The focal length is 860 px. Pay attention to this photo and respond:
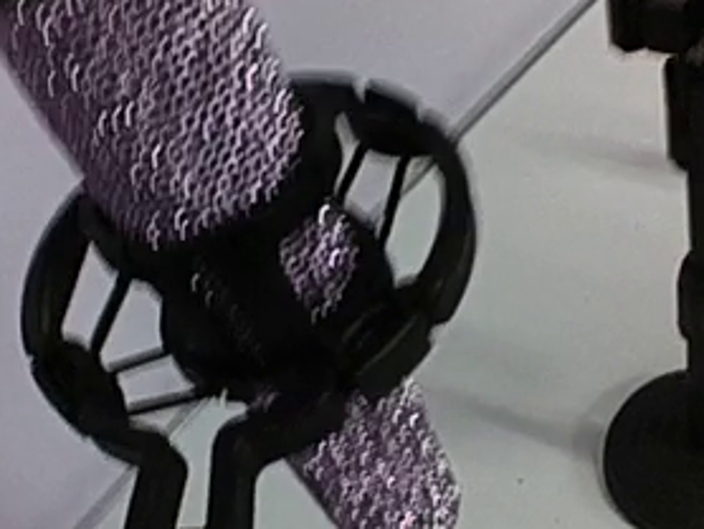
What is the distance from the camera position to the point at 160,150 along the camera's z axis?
0.135m

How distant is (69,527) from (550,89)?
532 millimetres

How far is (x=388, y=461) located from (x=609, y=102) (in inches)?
22.28

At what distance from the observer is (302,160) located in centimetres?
15.2

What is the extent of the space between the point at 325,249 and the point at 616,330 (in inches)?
16.10

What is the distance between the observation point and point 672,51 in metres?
0.265

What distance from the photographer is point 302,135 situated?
0.500ft

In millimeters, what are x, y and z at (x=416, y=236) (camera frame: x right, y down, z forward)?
(48, -21, 649)

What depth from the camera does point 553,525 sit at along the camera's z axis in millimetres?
443

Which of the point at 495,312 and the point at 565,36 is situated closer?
the point at 495,312

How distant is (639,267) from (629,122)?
17.1cm

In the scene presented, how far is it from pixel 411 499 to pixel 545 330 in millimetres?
344

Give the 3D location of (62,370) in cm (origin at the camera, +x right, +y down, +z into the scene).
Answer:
(-5.6, 2.0, 15.9)

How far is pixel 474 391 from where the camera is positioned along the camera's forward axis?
0.527 meters

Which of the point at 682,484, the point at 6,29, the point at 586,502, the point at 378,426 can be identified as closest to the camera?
the point at 6,29

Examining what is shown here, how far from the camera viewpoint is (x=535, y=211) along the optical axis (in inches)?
24.80

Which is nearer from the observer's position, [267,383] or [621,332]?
[267,383]

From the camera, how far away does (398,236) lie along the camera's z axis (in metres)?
0.657

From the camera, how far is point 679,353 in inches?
19.65

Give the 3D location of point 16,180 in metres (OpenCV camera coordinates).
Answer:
(-0.190, -0.050, 0.466)

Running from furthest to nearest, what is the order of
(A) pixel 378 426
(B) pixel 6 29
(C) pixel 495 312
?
(C) pixel 495 312 → (A) pixel 378 426 → (B) pixel 6 29

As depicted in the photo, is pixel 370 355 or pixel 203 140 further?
pixel 370 355
